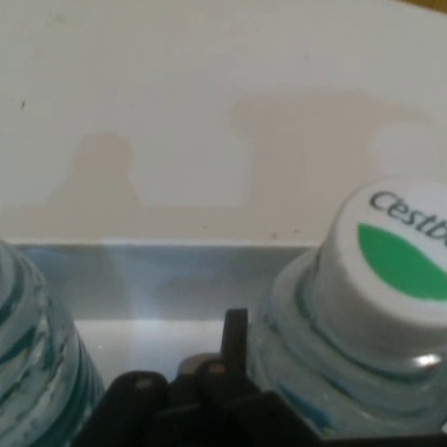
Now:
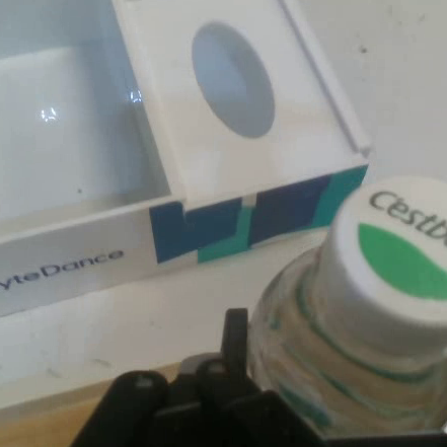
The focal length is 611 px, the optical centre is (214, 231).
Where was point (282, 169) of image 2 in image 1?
out of view
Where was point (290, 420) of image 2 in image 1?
on the gripper
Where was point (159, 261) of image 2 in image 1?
out of view
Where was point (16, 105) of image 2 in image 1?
hidden
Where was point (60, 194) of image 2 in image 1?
out of view
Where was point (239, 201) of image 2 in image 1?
out of view
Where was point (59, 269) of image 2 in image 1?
out of view
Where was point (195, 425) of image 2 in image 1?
moved
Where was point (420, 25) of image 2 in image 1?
out of view
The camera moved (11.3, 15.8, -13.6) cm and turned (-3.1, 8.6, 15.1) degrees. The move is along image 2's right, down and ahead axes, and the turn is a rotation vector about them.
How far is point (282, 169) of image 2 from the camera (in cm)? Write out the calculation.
In image 1: out of view, so can't triangulate
Estimated depth ≈ 31.8 cm
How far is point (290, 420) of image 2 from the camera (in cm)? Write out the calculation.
In image 1: it moves with the camera, so can't triangulate
Estimated depth ≈ 10.8 cm
